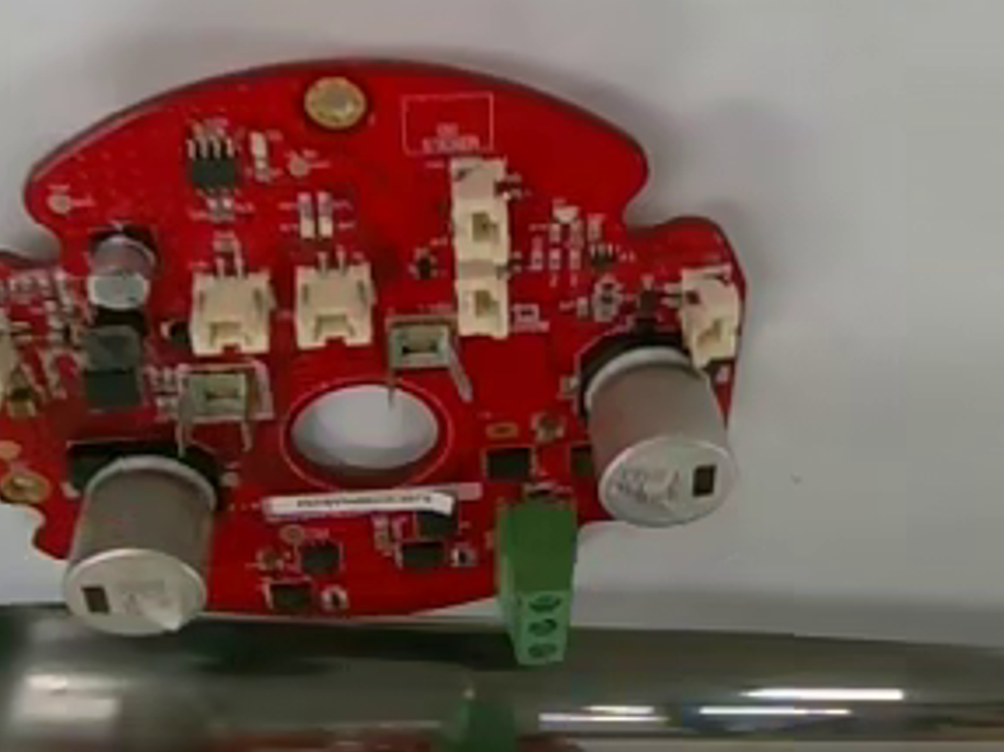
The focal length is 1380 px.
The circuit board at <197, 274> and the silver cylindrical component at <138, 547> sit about 3.3 cm from each other.
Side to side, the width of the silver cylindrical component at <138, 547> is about 1.5 cm.
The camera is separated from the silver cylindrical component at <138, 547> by 15.5 cm.
